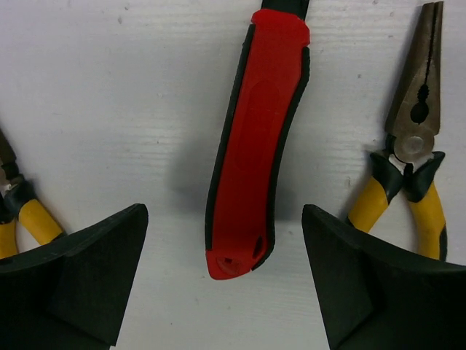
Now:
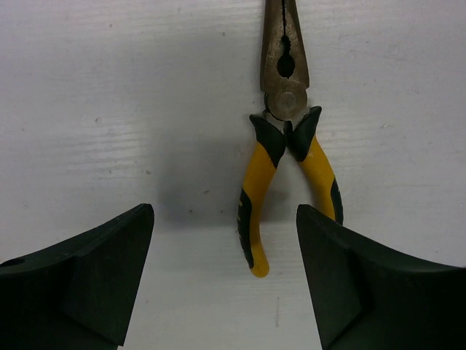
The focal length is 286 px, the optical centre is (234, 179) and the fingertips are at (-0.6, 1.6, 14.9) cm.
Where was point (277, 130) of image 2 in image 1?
[397, 171]
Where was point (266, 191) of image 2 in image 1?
[373, 224]
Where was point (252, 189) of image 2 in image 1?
[358, 221]
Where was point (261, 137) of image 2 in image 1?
[379, 174]
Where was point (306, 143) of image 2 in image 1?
[423, 186]
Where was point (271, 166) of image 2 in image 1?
[385, 203]
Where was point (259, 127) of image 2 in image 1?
[378, 165]
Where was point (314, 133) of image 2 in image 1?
[433, 178]
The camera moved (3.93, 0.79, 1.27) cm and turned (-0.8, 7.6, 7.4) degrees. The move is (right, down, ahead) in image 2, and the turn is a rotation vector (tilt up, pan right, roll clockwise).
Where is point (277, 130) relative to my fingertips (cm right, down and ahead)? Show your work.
In image 1: (397, 171)
Lens distortion: small
Corrected for the turn = (397, 171) rotated by (0.8, -7.6, -7.4) degrees = (348, 150)
Parallax in x = 348 - 277 = 71 px
Pixels from centre = 348 - 234 = 114 px
Depth = (focal length * move right - pixels from centre * move ahead) / parallax = (286 * 3.93 - 114 * 1.27) / 71 = (1123.98 - 144.78) / 71 = 979.2 / 71 = 13.8 cm
Right of the camera = (x - centre x) * depth / focal length = (277 - 234) * 13.8 / 286 = 2.1 cm
Down from the camera = (y - centre y) * depth / focal length = (130 - 179) * 13.8 / 286 = -2.4 cm
Offset = (right, down, depth) - fingertips = (2.1, -2.4, 13.8) - (-0.6, 1.6, 14.9) = (2.7, -4.0, -1.1) cm
Is that point where the fingertips would close? no
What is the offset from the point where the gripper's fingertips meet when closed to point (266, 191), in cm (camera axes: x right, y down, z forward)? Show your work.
In image 1: (373, 224)
Lens distortion: small
Corrected for the turn = (373, 224) rotated by (0.8, -7.6, -7.4) degrees = (333, 203)
Parallax in x = 333 - 266 = 67 px
Pixels from centre = 333 - 234 = 99 px
Depth = (focal length * move right - pixels from centre * move ahead) / parallax = (286 * 3.93 - 99 * 1.27) / 67 = (1123.98 - 125.73) / 67 = 998.25 / 67 = 14.9 cm
Right of the camera = (x - centre x) * depth / focal length = (266 - 234) * 14.9 / 286 = 1.7 cm
Down from the camera = (y - centre y) * depth / focal length = (191 - 179) * 14.9 / 286 = 0.6 cm
Offset = (right, down, depth) - fingertips = (1.7, 0.6, 14.9) - (-0.6, 1.6, 14.9) = (2.3, -1.0, 0.0) cm
Is that point where the fingertips would close? maybe
